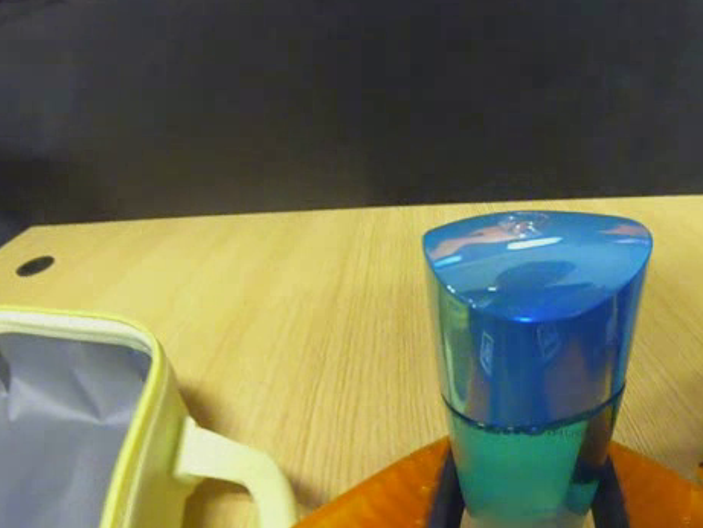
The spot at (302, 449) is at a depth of 26.4 cm.
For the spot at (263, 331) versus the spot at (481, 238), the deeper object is the spot at (263, 331).
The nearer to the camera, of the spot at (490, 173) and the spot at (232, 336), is the spot at (232, 336).
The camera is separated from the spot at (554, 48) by 44.3 cm.
